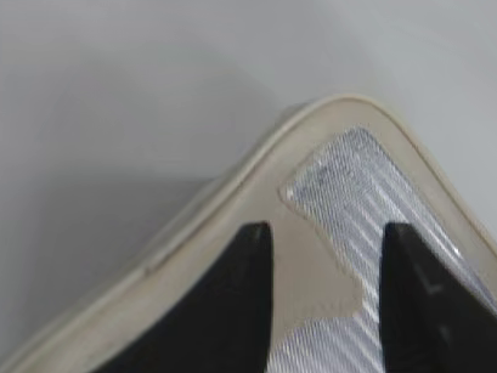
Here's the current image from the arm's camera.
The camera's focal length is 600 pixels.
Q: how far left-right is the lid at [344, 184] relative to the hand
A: Right: 0.3 inches.
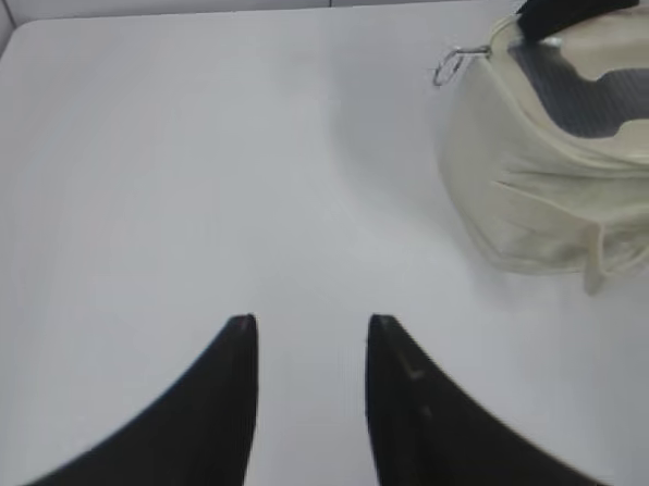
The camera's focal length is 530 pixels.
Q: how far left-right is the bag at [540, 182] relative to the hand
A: Right: 6.1 inches.
